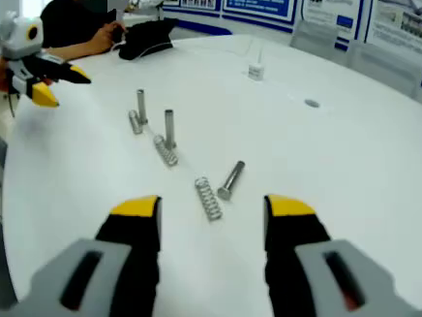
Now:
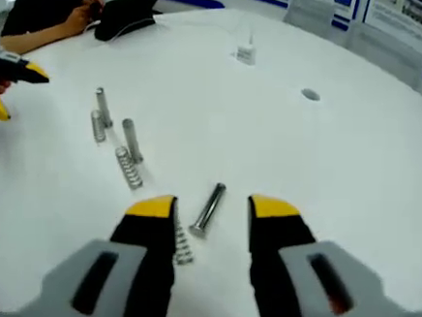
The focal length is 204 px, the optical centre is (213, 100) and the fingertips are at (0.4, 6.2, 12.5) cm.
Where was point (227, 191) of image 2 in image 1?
[245, 168]
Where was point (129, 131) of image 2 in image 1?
[169, 121]
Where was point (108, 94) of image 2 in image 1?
[146, 96]
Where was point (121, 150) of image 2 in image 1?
[158, 138]
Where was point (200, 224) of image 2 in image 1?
[227, 186]
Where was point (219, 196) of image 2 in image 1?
[240, 169]
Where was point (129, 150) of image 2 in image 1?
[165, 138]
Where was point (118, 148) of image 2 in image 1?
[155, 137]
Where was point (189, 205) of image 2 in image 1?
[216, 177]
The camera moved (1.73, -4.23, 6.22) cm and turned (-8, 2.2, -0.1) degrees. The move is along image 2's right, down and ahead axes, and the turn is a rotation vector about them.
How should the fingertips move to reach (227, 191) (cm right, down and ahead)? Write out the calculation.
Same point in image 1: (245, 168)
Lens distortion: small
Corrected for the turn = (245, 168) rotated by (8, -2.2, 0.1) degrees = (236, 137)
Parallax in y = 137 - 191 = -54 px
Pixels from centre = 137 - 100 = 37 px
Depth = (focal length × move down - pixels from centre × move ahead) / parallax = (204 × (-4.23) - 37 × 6.22) / (-54) = (-862.92 - 230.14) / (-54) = -1093.06 / (-54) = 20.2 cm
Right of the camera ≈ 1.5 cm
Down from the camera ≈ 9.6 cm
Offset = (right, down, depth) - fingertips = (1.5, 9.6, 20.2) - (0.4, 6.2, 12.5) = (1.1, 3.4, 7.7) cm
Between the fingers? no
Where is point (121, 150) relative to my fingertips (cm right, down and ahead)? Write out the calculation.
Same point in image 1: (158, 138)
Lens distortion: too large to triangulate
Depth by eye ≈ 21.2 cm
Right of the camera ≈ -10.6 cm
Down from the camera ≈ 5.7 cm
Offset = (right, down, depth) - fingertips = (-10.6, 5.7, 21.2) - (0.4, 6.2, 12.5) = (-11.0, -0.5, 8.7) cm
Between the fingers? no
